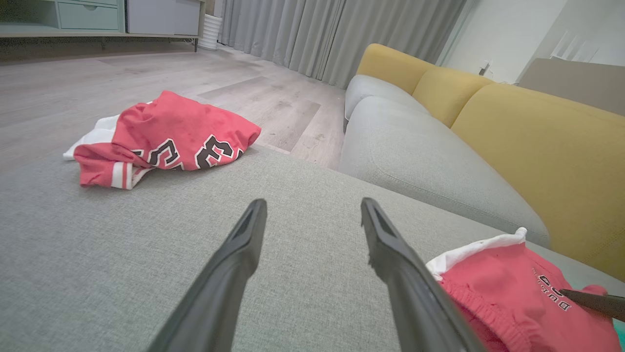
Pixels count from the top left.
**Compare the depth of pixel (249, 195) and pixel (329, 115); which is closer to the camera? Use a full sentence.**
Of pixel (329, 115) and pixel (249, 195), the one nearer the lens is pixel (249, 195).

**What's the camera depth reading for pixel (326, 60), in centimetres? Use a full sentence.**
The camera's distance to pixel (326, 60) comes out to 336cm.

**How far back from the lens is pixel (333, 119), in centimetres? Use a full sentence.**
From the lens, pixel (333, 119) is about 201cm away.

